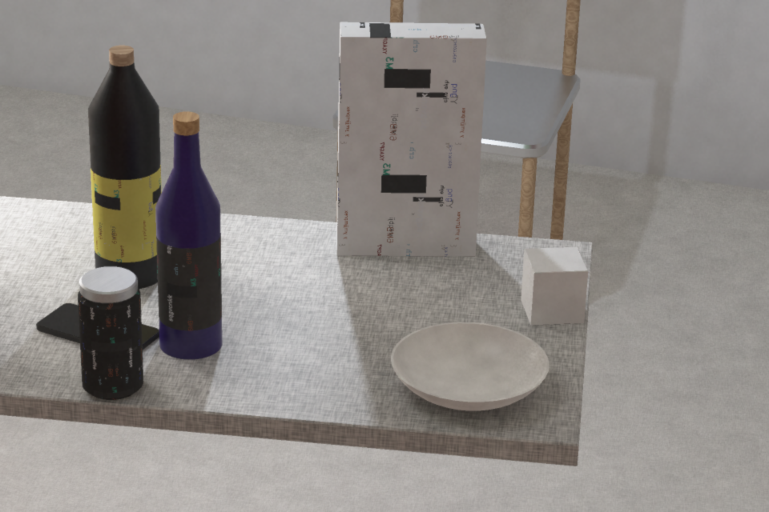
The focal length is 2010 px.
Is the separation between the bowl located at [469, 365] and the camera under 1.2 m? Yes or no?
Answer:
No.
which one is more distant point [543, 83] or the bottle located at [188, 252]
Answer:
Point [543, 83].
Is it the box located at [409, 138] or point [493, 118] that's closer to the camera?
Answer:
The box located at [409, 138].
How far is point [382, 414] from me, looking through this camera? (Unit: m) Round it.
Answer:
Roughly 2.3 m.
What's the depth of point [66, 328] in this frame? (Unit: m) Round it.
Answer:
Roughly 2.5 m.
Which is farther from the spot the photo was taken from, point [428, 459] or point [379, 194]?
Answer:
Point [428, 459].
How far are the box located at [409, 138] and point [379, 194] from each other? (Unit: m) Round it.
Answer:
Roughly 0.1 m.
How far away from the viewer does point [533, 277] sit? (Unit: m) Round it.
Answer:
Roughly 2.5 m.
